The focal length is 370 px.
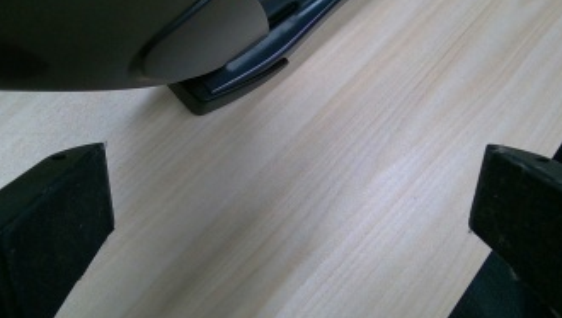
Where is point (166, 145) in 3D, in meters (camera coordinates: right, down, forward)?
(-0.050, -0.006, 0.158)

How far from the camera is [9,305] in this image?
56 millimetres

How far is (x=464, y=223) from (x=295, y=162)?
8.8cm

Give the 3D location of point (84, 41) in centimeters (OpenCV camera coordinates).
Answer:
(-3.8, -2.3, 6.9)

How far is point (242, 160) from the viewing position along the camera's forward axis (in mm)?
164

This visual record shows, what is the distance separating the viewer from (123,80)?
91mm

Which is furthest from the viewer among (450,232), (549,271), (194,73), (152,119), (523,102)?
(523,102)

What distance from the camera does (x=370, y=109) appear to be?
0.604ft

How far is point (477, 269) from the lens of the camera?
0.18 m

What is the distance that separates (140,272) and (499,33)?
0.741ft

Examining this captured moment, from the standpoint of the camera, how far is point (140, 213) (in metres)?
0.15

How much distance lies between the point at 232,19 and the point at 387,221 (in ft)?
0.38

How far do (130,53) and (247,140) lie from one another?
88 millimetres

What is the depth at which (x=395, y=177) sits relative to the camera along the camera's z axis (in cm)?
17.9

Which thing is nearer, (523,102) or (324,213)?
(324,213)

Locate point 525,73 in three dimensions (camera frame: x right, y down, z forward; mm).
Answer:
(137, -48, 211)

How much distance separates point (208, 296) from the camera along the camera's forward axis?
14.9cm

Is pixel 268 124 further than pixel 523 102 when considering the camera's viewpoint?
No

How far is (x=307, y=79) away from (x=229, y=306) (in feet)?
0.36

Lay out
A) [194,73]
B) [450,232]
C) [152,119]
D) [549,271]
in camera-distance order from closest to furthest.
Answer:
[549,271] < [194,73] < [152,119] < [450,232]

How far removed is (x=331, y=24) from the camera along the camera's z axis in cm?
19.0

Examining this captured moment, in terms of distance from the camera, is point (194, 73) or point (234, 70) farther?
point (234, 70)
